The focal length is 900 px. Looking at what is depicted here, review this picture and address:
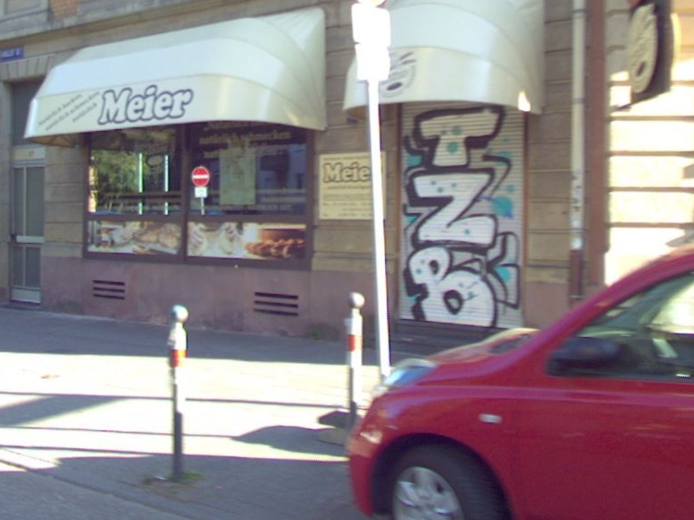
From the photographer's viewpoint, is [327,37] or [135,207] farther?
[135,207]

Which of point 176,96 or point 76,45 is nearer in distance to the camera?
point 176,96

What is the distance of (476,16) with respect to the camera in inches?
334

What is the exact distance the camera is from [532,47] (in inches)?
350

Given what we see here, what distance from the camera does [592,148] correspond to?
895 cm

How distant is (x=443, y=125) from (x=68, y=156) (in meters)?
6.20

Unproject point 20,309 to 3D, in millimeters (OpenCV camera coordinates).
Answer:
(-5243, 796, 13884)

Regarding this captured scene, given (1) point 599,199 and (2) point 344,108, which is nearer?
(1) point 599,199

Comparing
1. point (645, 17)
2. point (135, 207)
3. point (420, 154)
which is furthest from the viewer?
point (135, 207)

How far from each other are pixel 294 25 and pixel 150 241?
369 centimetres

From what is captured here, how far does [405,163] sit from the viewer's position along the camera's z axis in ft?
33.0

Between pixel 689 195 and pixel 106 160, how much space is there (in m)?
7.74

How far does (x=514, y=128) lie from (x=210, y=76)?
3.29 metres

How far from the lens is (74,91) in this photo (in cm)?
1105

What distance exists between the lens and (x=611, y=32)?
878cm

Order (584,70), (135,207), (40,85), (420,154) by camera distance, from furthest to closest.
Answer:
(40,85), (135,207), (420,154), (584,70)

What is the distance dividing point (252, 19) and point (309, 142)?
1566 mm

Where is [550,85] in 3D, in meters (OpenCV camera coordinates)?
(1.97, -1.68, 9.13)

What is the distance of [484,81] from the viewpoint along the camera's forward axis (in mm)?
8333

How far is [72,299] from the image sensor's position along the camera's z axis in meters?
13.1

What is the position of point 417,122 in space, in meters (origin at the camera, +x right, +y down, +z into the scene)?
(0.75, -1.49, 10.05)

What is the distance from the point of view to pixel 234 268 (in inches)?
443

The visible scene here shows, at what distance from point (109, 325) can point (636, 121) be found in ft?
23.9
